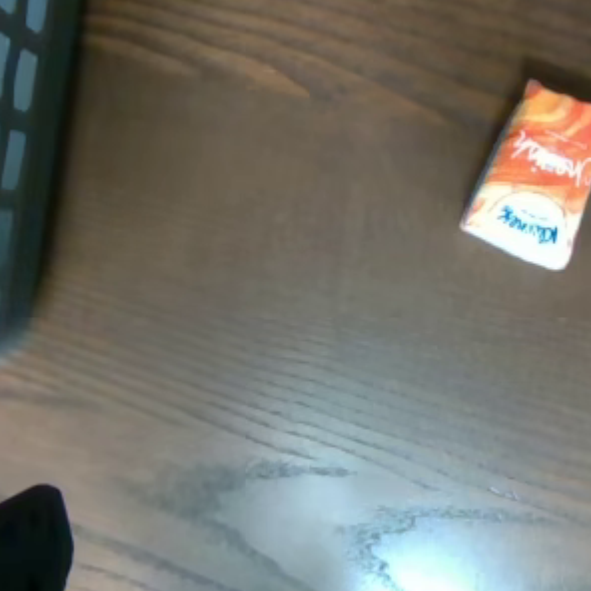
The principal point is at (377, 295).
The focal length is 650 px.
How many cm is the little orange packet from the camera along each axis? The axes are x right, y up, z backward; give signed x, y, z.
(6.7, 4.4, -28.5)
